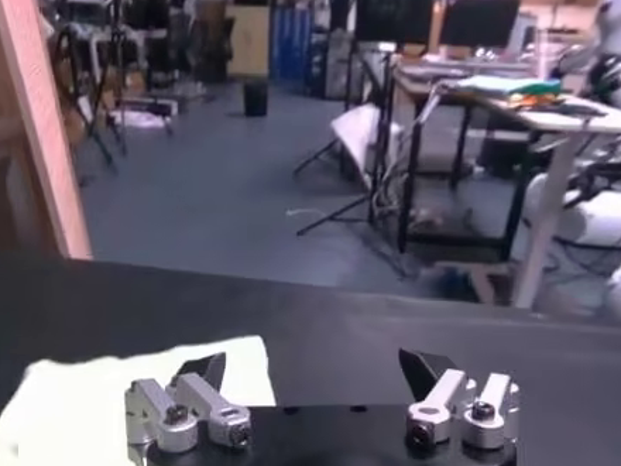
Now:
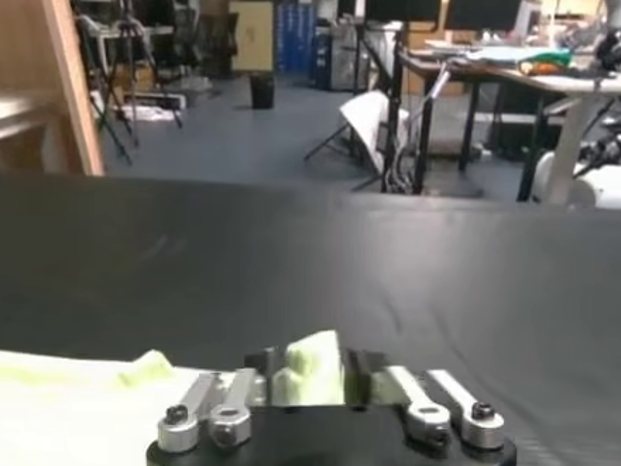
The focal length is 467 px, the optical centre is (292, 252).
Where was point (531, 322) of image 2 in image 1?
out of view
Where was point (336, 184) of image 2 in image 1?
[325, 201]
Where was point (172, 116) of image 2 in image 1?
[163, 123]
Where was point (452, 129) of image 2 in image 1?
[445, 143]
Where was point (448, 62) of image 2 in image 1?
[438, 85]
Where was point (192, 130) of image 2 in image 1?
[183, 138]
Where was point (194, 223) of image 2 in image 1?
[117, 336]
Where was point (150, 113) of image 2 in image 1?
[140, 119]
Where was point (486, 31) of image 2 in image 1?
[480, 47]
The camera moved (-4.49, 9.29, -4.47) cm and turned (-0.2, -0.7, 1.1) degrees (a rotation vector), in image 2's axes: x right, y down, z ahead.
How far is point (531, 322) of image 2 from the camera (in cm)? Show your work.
Same point in image 1: out of view, so can't triangulate
Estimated depth ≈ 28.6 cm
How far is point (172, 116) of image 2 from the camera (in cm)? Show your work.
Same point in image 1: (163, 123)
Lens distortion: small
Corrected for the turn = (163, 123) rotated by (0.2, 0.7, -1.1) degrees = (167, 124)
Parallax in y = 124 - 116 = 8 px, too small to triangulate
Estimated depth ≈ 444.0 cm
